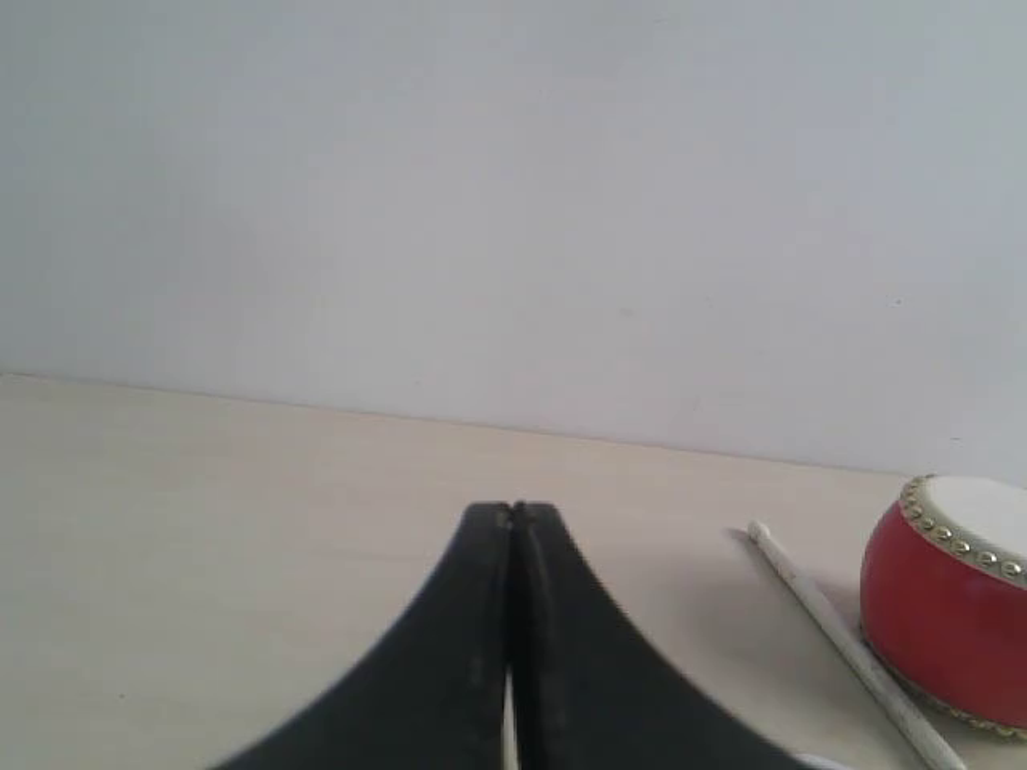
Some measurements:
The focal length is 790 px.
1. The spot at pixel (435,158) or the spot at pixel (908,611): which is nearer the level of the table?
The spot at pixel (908,611) is lower.
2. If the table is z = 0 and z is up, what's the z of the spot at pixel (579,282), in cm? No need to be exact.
It's 14 cm up.
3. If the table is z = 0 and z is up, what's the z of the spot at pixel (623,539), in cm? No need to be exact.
Its height is 0 cm.
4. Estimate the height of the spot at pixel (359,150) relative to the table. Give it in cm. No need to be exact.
Its height is 23 cm.
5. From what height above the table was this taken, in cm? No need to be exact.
It's 30 cm up.
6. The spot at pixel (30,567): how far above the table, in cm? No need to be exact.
Its height is 0 cm.
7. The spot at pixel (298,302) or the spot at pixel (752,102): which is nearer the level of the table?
The spot at pixel (298,302) is lower.
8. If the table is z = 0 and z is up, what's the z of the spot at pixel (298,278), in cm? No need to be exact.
Its height is 11 cm.
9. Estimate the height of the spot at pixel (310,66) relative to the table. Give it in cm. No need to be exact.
Its height is 28 cm.
